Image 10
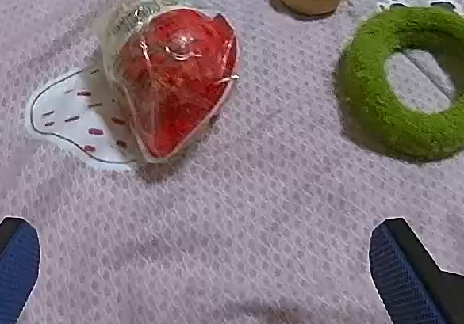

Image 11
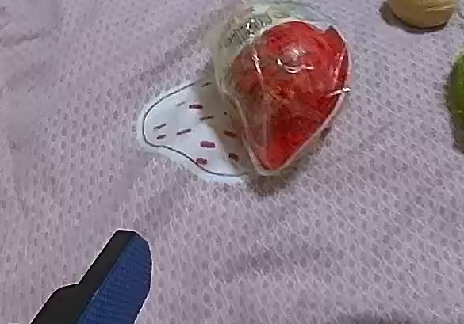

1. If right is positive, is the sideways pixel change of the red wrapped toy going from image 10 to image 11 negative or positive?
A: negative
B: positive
B
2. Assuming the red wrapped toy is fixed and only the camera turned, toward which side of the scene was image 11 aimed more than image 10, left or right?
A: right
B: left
B
